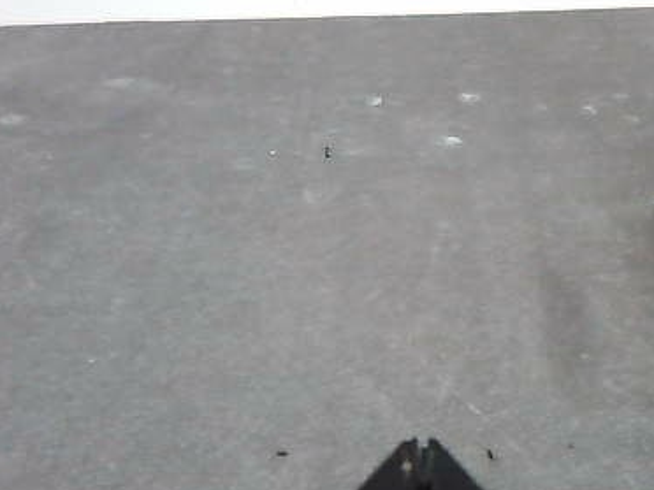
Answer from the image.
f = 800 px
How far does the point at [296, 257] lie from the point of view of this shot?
15.4 inches
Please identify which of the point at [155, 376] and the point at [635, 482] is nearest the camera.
The point at [635, 482]
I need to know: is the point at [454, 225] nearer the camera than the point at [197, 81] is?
Yes
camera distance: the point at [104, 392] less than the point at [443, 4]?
Yes
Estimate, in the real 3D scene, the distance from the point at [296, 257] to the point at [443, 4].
16.5 inches
